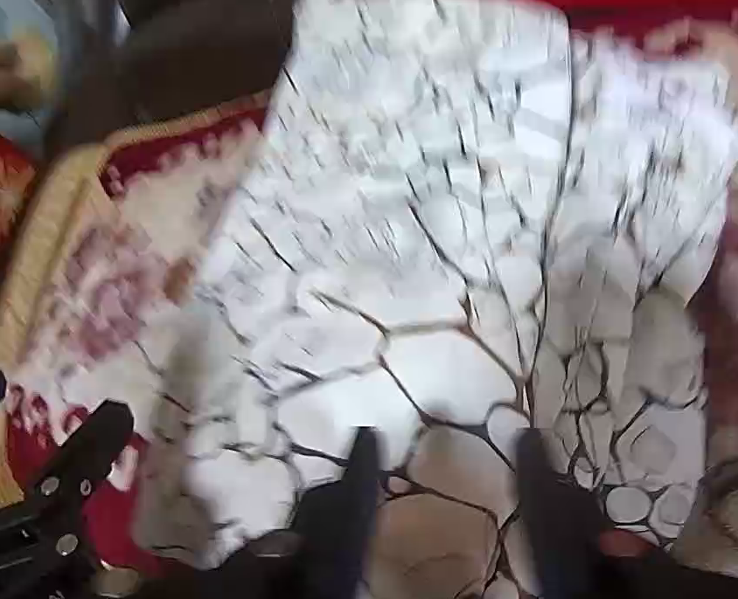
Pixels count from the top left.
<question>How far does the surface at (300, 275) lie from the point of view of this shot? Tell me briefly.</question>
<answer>The estimated depth of the surface at (300, 275) from the camera is 20.2 cm.</answer>
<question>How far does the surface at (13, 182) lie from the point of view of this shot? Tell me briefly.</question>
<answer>The estimated depth of the surface at (13, 182) from the camera is 65.6 cm.</answer>
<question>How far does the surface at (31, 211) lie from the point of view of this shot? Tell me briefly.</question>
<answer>The estimated depth of the surface at (31, 211) from the camera is 67.1 cm.</answer>
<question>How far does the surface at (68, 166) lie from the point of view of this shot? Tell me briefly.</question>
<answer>The estimated depth of the surface at (68, 166) from the camera is 69.7 cm.</answer>
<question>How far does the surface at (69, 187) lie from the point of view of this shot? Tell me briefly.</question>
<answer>The estimated depth of the surface at (69, 187) from the camera is 69.0 cm.</answer>
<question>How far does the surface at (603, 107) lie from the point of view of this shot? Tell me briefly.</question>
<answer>The estimated depth of the surface at (603, 107) from the camera is 19.5 cm.</answer>
